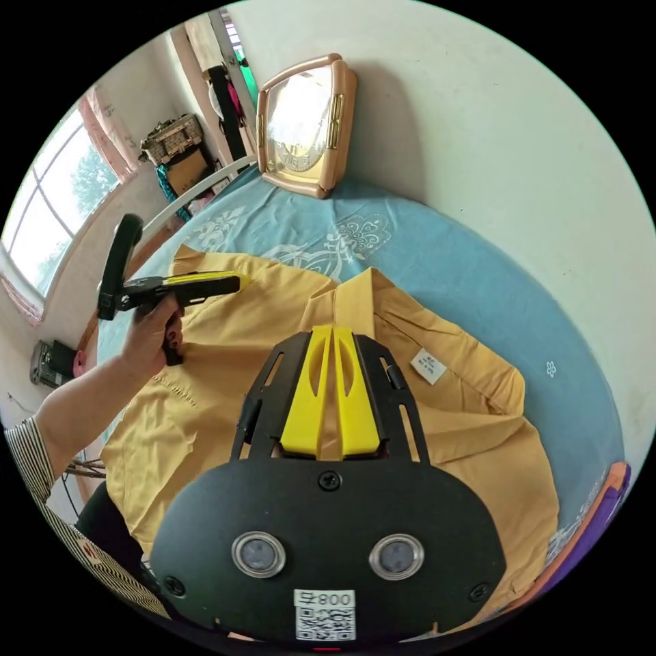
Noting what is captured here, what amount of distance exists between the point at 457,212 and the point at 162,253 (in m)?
0.897

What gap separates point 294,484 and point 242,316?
287mm

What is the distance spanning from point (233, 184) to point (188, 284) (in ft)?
2.205

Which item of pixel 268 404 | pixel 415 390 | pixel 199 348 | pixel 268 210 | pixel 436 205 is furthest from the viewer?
pixel 268 210

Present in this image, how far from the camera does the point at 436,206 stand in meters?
0.339

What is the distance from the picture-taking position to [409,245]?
0.999ft

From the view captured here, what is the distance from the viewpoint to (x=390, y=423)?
6.5cm

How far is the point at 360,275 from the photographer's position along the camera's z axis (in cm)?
24.0

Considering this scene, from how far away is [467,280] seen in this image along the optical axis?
0.254 m

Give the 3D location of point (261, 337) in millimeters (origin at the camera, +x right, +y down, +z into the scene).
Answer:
(-97, 7, 276)

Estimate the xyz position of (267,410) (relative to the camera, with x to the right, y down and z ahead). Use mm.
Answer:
(-23, 30, 69)

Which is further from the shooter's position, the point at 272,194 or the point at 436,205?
the point at 272,194

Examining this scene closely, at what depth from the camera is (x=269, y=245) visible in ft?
1.234

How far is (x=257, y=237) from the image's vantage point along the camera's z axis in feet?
1.311

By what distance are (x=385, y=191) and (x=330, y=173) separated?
0.470ft

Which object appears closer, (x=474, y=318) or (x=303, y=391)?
(x=303, y=391)

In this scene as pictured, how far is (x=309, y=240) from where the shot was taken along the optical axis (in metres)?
0.357

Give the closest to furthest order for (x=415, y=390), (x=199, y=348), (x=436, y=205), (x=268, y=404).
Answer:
1. (x=268, y=404)
2. (x=415, y=390)
3. (x=199, y=348)
4. (x=436, y=205)

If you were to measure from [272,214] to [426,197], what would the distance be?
38.0 cm

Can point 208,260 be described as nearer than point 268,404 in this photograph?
No

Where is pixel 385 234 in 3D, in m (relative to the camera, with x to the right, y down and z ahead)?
(0.112, -0.187, 0.326)

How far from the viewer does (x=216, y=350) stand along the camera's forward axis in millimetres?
266

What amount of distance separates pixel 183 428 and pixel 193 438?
0.028 meters
